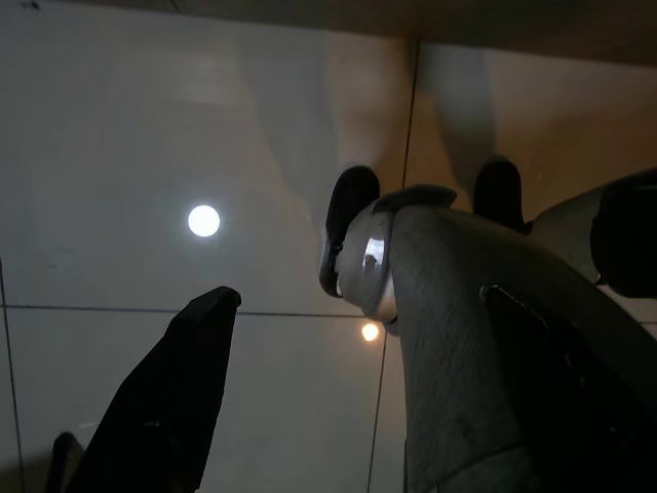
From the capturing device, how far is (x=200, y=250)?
1.976ft

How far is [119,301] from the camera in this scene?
0.610m

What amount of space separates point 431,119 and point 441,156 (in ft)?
0.179

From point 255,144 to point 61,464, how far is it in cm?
56.5

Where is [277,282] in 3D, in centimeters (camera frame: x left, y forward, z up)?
(8.1, 62.5, -5.6)

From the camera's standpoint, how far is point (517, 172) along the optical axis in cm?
61.8

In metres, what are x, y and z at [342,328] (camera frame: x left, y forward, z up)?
(-0.016, 0.656, -0.129)

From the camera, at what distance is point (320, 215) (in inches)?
23.90

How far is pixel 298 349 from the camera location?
654 mm

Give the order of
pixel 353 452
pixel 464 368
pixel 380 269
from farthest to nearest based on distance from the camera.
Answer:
pixel 353 452 > pixel 380 269 > pixel 464 368

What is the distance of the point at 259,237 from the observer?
606 mm

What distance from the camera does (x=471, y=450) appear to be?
10.1 centimetres

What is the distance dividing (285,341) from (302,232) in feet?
0.568

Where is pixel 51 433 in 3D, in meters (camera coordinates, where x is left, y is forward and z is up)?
(0.429, 0.639, -0.289)

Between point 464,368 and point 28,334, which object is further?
point 28,334

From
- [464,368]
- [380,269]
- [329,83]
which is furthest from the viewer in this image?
[329,83]

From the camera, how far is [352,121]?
57.9 centimetres

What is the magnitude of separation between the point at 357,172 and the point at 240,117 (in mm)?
174

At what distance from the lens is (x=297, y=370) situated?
66.2 cm

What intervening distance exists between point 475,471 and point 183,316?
0.246ft

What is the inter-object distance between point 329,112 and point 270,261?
226 mm

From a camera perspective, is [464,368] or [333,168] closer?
[464,368]
